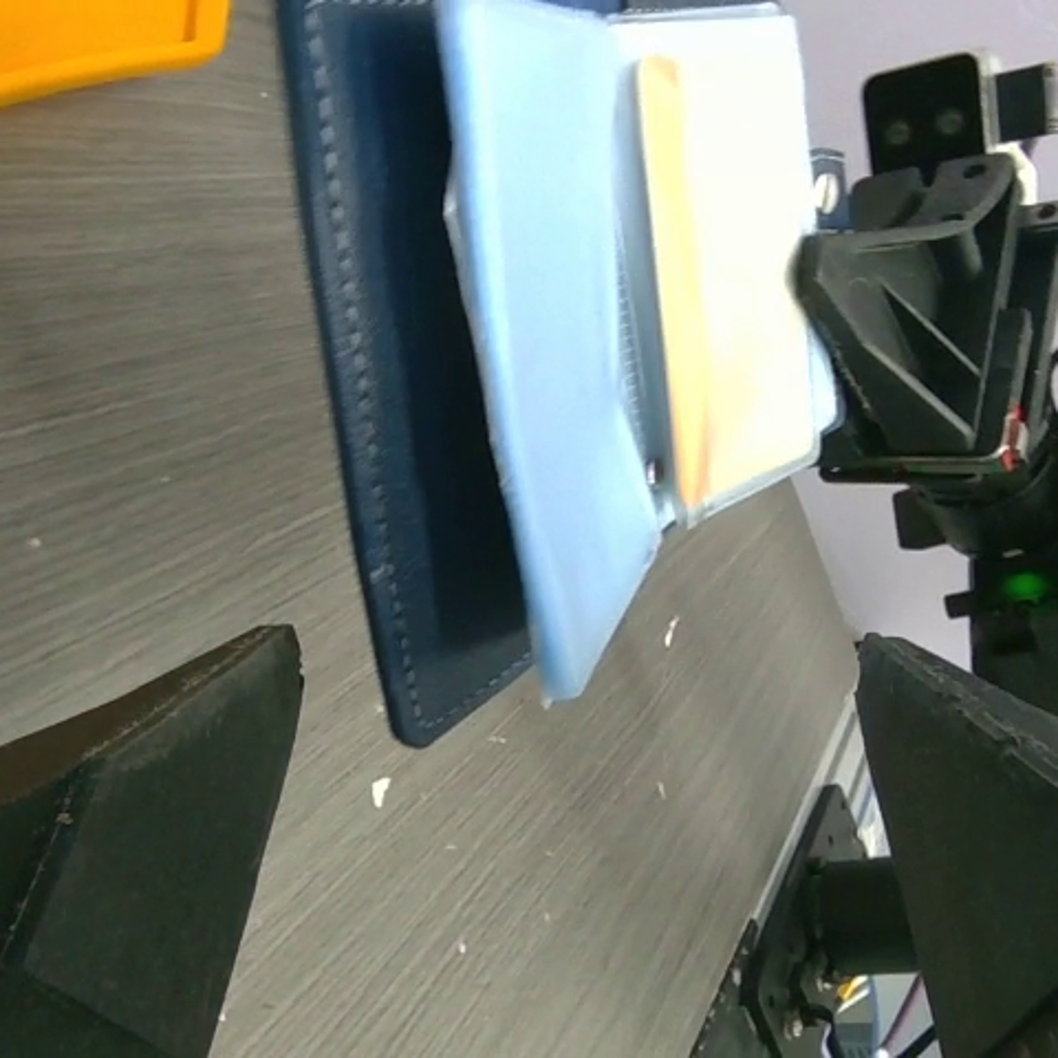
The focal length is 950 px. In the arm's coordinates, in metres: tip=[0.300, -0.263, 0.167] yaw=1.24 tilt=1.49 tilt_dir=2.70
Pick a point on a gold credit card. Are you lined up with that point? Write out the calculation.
Gold credit card: at (726, 181)
Spot straight below the gripper: (572, 648)
Error right in the picture ≈ 0.010 m
Error up in the picture ≈ 0.098 m
Picture right, in the arm's axes = (cos(yaw), sin(yaw)) = (cos(1.24), sin(1.24)) = (0.325, 0.946)
Picture up, in the arm's axes = (-sin(yaw), cos(yaw)) = (-0.946, 0.325)
Move = error right × picture right + error up × picture up = 0.010 × (0.325, 0.946) + 0.098 × (-0.946, 0.325) = (-0.089, 0.041) m
Target = tip + move = (0.300, -0.263) + (-0.089, 0.041) = (0.211, -0.222) m
Length of the move = √((-0.089)² + 0.041²) = 0.098 m
Lined up (within 0.02 m)? 0.098 ≥ 0.02, so no
